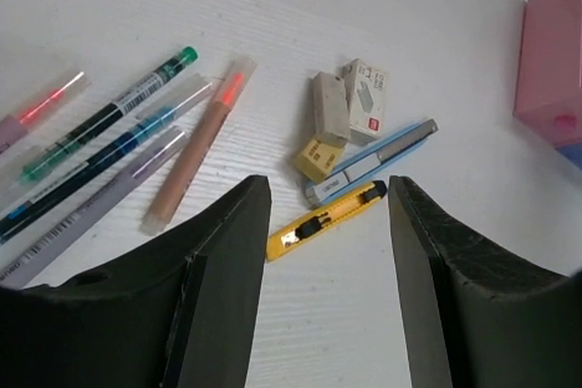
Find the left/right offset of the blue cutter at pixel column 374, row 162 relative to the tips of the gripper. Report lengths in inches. 1.0 to the right
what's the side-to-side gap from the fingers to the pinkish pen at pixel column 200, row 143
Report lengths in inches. 3.0 to the left
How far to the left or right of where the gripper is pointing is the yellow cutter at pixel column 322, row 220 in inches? 0.4 to the left
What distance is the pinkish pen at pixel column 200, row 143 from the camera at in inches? 10.7
